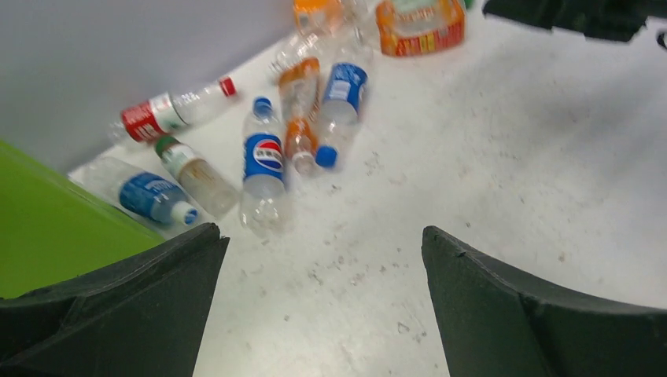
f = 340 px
[request] If the blue cap seen at (327, 155) drifted to the left in the image, would it gain clearance from the bottle seen at (130, 188)?
[reply] No.
[request] If the bottle seen at (130, 188) were moved halfway toward the blue cap seen at (327, 155), would it then be right of the blue cap seen at (327, 155) in the camera's view?
[reply] No.
